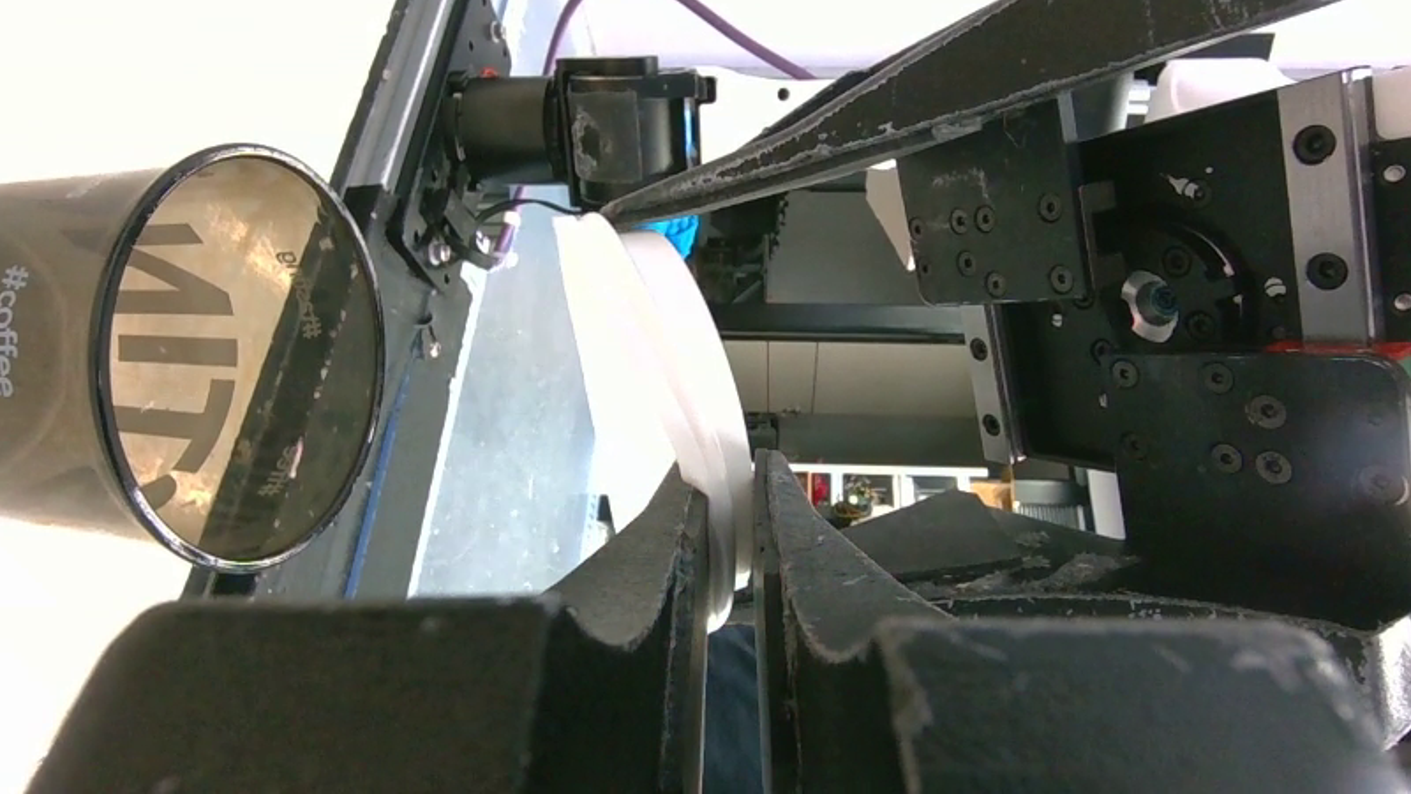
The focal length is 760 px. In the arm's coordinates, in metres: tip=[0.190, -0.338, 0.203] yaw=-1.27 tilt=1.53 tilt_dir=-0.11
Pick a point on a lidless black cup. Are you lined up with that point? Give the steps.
Lidless black cup: at (119, 454)
Where the gripper would land if it went straight down: (732, 469)
Gap right in the picture ≈ -0.038 m
Gap up in the picture ≈ -0.003 m
Picture right, in the arm's axes = (cos(yaw), sin(yaw)) = (cos(-1.27), sin(-1.27)) = (0.296, -0.955)
Picture up, in the arm's axes = (-sin(yaw), cos(yaw)) = (0.955, 0.296)
Move = gap right · picture right + gap up · picture up = -0.038 · (0.296, -0.955) + (-0.003) · (0.955, 0.296) = (-0.014, 0.035) m
New position = tip + move = (0.190, -0.338) + (-0.014, 0.035) = (0.176, -0.303) m
Distance to move = √((-0.014)² + 0.035²) = 0.038 m
Lined up (within 0.02 m)? 0.038 ≥ 0.02, so no
